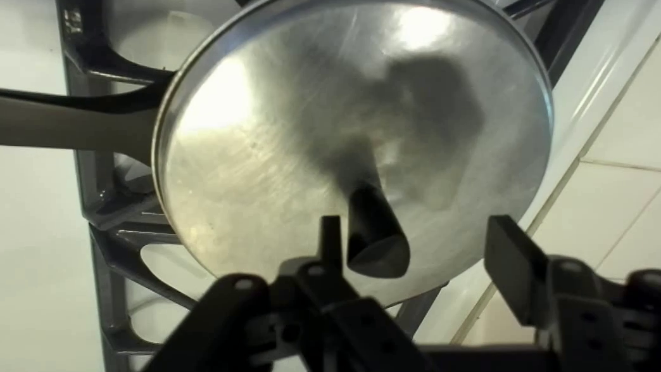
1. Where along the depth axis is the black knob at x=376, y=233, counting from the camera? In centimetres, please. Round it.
16 centimetres.
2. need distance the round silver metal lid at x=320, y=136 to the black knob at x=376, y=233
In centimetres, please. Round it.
4 centimetres.
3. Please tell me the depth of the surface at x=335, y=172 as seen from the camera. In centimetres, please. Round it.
18 centimetres.
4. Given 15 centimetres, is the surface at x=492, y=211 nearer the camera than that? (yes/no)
No.
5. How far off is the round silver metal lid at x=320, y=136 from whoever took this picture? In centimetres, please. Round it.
17 centimetres.
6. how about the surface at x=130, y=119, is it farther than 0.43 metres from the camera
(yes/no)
No.
